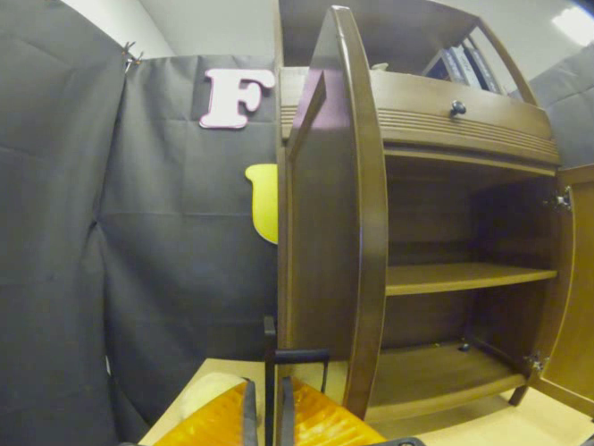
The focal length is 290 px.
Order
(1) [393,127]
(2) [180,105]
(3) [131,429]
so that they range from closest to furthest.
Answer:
1. (1) [393,127]
2. (3) [131,429]
3. (2) [180,105]

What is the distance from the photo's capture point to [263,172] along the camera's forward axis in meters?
1.038

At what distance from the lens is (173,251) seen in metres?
0.927

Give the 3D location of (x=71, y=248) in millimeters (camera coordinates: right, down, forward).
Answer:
(-690, 77, 676)

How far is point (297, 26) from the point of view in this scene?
2.343 ft

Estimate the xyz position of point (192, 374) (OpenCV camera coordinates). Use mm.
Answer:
(-377, 640, 877)

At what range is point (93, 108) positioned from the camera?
2.633 ft

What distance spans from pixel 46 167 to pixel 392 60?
3.975 ft

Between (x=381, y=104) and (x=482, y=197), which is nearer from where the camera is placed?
(x=381, y=104)

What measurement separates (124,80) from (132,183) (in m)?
0.598

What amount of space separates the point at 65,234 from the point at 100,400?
63.7cm

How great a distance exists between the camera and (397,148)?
1.328 ft

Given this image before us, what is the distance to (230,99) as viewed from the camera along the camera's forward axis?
1.104 m

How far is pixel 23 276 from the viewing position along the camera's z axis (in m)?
0.497

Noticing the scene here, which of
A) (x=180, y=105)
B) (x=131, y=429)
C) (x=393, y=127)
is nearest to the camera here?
(x=393, y=127)

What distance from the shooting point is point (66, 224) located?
2.206ft

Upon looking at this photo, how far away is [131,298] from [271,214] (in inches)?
23.94

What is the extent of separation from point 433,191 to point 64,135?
3.928ft

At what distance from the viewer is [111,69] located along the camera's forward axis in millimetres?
902

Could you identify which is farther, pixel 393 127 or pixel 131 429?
pixel 131 429

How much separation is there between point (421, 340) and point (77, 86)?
158.8 centimetres

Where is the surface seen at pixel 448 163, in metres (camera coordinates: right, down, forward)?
(0.262, -0.118, 0.434)

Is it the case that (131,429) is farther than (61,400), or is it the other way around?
(131,429)
